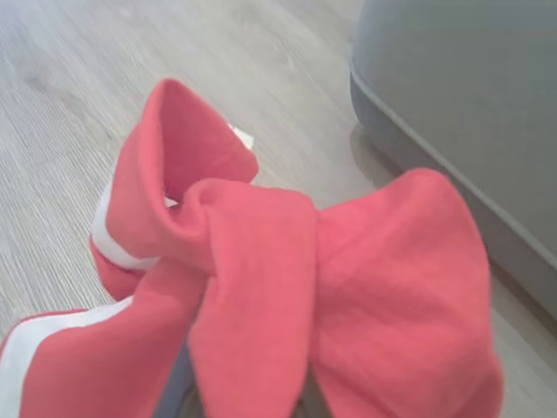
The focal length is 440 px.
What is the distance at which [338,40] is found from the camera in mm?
859

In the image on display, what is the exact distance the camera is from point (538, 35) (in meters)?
0.397

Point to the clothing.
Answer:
(384, 300)

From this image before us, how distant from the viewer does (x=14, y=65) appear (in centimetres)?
67.4

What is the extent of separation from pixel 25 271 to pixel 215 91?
397 mm

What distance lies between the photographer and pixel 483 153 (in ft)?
1.563

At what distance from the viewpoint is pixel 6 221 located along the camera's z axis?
509 millimetres

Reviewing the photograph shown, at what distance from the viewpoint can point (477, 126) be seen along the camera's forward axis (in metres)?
0.472

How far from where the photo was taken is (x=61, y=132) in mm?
608

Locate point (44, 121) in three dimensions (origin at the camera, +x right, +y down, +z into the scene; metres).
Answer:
(-0.336, -0.125, 0.615)

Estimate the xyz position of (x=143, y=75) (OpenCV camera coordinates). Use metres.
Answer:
(-0.220, -0.215, 0.710)

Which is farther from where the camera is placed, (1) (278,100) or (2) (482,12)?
(1) (278,100)

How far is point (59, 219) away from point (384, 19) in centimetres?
45.3

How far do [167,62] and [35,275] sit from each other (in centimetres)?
42.4

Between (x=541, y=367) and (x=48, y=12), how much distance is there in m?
0.934

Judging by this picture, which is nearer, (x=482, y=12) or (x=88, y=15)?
(x=482, y=12)

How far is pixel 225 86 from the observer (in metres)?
0.727

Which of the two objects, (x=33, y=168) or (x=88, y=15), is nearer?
(x=33, y=168)
